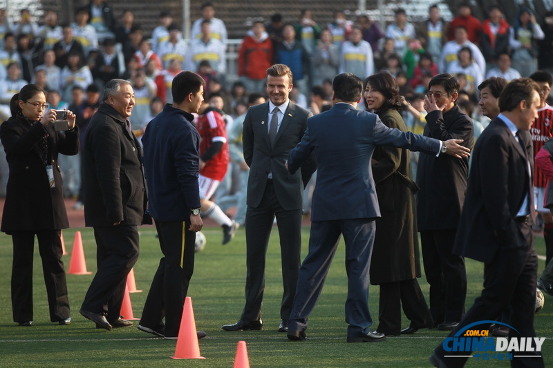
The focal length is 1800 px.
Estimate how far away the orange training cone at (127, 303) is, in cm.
1689.1
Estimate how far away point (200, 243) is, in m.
25.312
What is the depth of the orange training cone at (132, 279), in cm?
1982.8
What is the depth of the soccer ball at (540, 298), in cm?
1606.2
